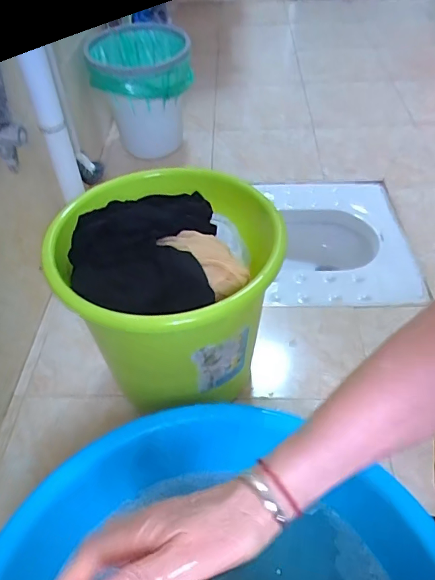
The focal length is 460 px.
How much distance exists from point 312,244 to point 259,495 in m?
0.91

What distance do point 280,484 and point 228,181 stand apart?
0.47 metres

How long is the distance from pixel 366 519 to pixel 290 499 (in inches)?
12.59

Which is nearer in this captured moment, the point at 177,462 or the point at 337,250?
the point at 177,462

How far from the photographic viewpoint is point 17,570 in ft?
1.63

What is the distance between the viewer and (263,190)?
115.8 centimetres

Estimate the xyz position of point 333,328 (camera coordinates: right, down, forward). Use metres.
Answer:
(0.220, 0.073, 0.869)

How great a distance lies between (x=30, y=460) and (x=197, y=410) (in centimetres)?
32.5

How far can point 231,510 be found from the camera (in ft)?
0.93

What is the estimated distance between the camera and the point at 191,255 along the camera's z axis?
1.919 feet

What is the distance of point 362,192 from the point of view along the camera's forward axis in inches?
44.55

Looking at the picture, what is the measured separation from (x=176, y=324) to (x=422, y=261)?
0.71 metres

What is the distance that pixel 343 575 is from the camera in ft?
1.73

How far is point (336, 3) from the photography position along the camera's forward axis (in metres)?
1.81

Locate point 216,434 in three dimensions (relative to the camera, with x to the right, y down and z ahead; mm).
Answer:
(-1, 178, 563)

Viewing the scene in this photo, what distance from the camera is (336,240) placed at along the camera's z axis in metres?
1.13

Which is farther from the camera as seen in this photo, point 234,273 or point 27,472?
point 27,472

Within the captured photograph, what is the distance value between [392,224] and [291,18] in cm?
126.3

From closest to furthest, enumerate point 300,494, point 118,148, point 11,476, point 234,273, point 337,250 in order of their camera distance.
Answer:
point 300,494 < point 234,273 < point 11,476 < point 337,250 < point 118,148

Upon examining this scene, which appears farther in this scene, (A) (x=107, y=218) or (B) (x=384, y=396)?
(A) (x=107, y=218)

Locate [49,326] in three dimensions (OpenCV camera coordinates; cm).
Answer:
(-31.5, 6.8, 85.5)

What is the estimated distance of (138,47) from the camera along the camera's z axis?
121.5cm

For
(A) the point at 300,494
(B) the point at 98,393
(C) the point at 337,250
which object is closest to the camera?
(A) the point at 300,494
